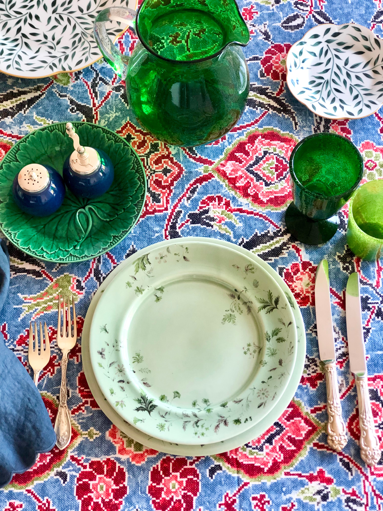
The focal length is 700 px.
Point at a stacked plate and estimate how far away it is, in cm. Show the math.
Location: (193, 346)
Edge pixels: (83, 352), (305, 340)
Size in pixels = √((305 − 83)² + (352 − 340)²) = 222 px
Physical size ≈ 26.6 cm
Distance = focal length × physical size ÷ size in pixels = 700 × 26.6 ÷ 222 = 83.9 cm
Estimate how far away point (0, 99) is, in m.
0.972
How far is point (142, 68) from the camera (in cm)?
79.6
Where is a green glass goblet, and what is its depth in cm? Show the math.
Location: (321, 185)
Edge pixels: (306, 242), (334, 134)
Size in pixels = √((334 − 306)² + (242 − 134)²) = 112 px
Physical size ≈ 13.9 cm
Distance = focal length × physical size ÷ size in pixels = 700 × 13.9 ÷ 112 = 86.9 cm
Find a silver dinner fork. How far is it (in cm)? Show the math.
Location: (65, 348)
Edge pixels: (62, 448), (68, 299)
Size in pixels = √((68 − 62)² + (448 − 299)²) = 149 px
Physical size ≈ 17.8 cm
Distance = focal length × physical size ÷ size in pixels = 700 × 17.8 ÷ 149 = 83.6 cm
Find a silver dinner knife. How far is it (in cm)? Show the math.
Location: (329, 357)
Edge pixels: (321, 260), (338, 450)
Size in pixels = √((338 − 321)² + (450 − 260)²) = 191 px
Physical size ≈ 23.0 cm
Distance = focal length × physical size ÷ size in pixels = 700 × 23.0 ÷ 191 = 84.3 cm
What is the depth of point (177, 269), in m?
0.861
